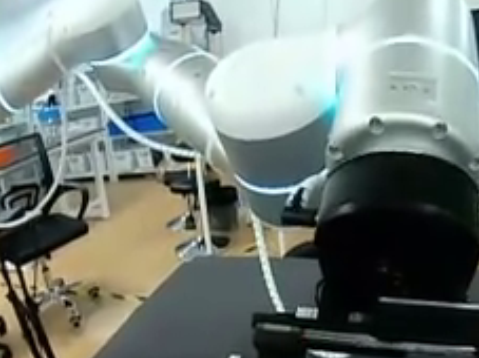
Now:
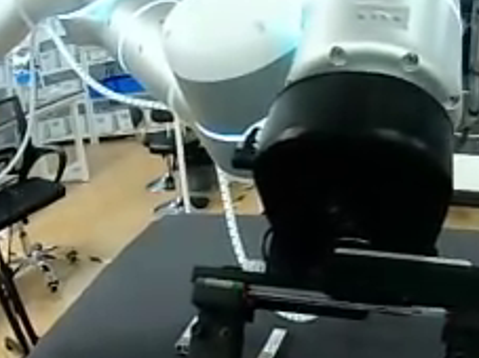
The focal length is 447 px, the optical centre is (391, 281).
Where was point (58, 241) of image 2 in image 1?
[80, 276]
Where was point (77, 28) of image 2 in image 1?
[110, 75]
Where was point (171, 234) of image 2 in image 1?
[202, 276]
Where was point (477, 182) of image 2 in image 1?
out of view
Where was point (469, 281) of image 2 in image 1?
out of view
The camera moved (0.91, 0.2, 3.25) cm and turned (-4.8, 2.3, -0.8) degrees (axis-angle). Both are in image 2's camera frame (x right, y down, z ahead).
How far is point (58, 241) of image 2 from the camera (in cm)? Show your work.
Same point in image 1: (80, 276)
Lens distortion: too large to triangulate
Depth ≈ 213.6 cm
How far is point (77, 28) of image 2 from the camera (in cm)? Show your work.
Same point in image 1: (110, 75)
Lens distortion: too large to triangulate
Depth ≈ 37.5 cm
